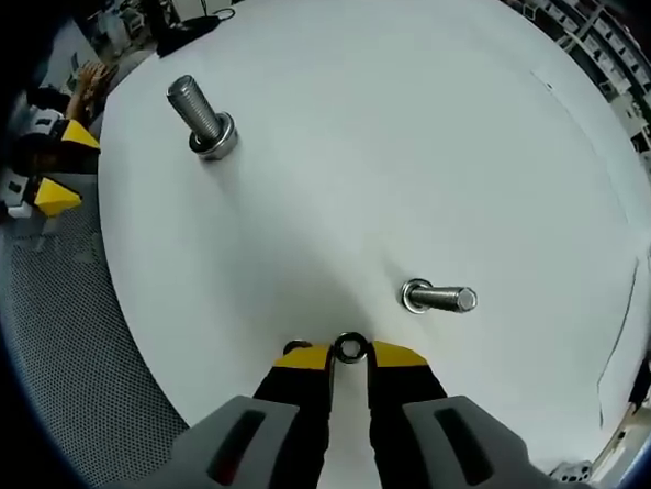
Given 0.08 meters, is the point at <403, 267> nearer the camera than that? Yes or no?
no
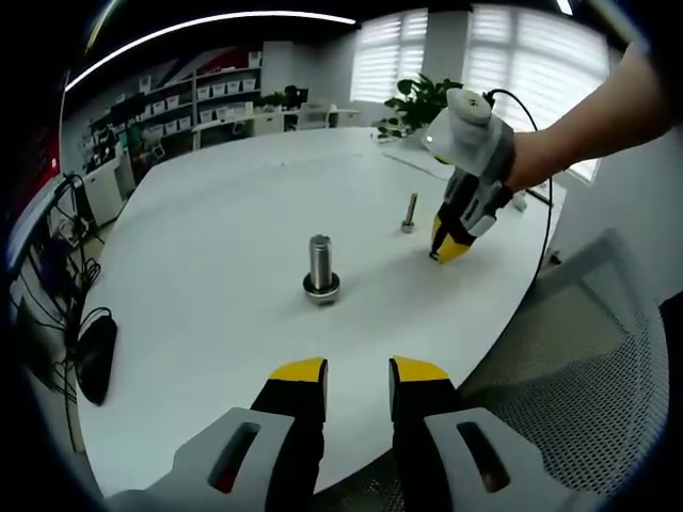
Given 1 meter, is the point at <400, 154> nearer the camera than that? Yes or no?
yes
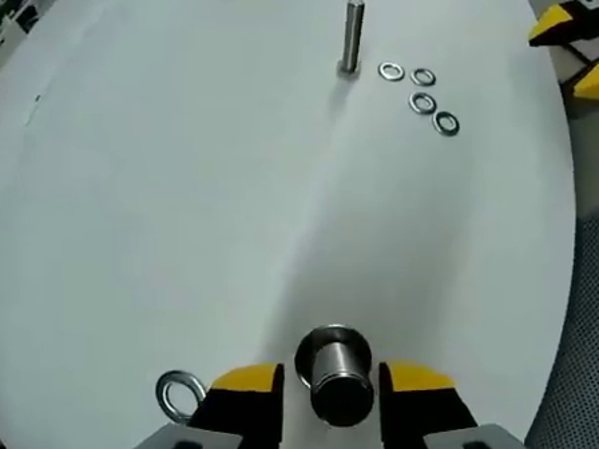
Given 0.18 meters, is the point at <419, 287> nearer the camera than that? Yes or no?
yes
